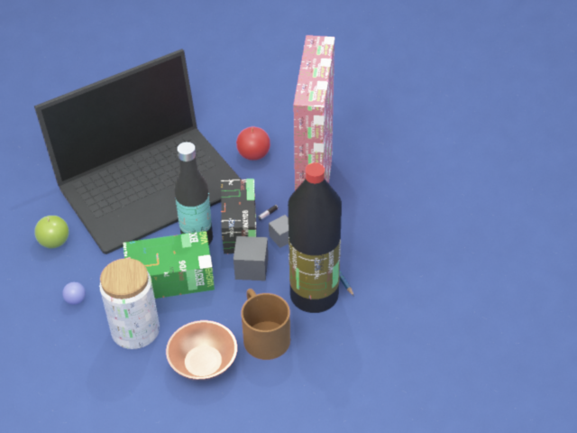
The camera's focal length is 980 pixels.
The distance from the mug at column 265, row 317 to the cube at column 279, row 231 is 0.6ft.
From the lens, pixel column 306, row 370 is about 5.4ft away.
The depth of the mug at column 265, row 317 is 5.6ft.
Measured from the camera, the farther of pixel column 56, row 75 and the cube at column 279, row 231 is pixel column 56, row 75.
